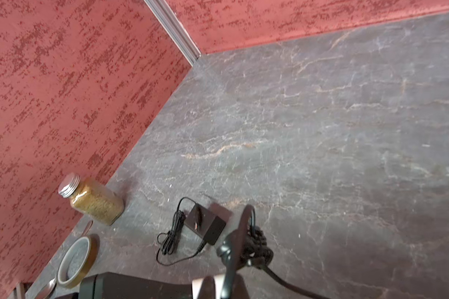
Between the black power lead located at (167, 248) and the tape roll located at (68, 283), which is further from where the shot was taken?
the tape roll

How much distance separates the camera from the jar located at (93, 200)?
46.9 centimetres

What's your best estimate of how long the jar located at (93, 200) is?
12.1 centimetres

